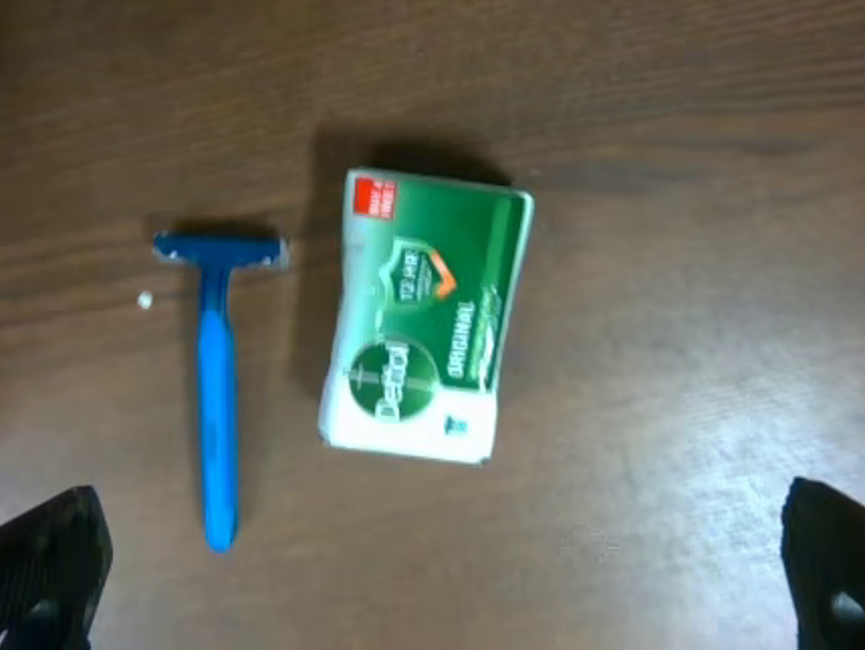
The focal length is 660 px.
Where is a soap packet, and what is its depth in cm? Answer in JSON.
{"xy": [426, 317], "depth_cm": 19.7}
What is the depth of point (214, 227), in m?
0.22
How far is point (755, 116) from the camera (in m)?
0.21
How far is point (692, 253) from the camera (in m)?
0.22
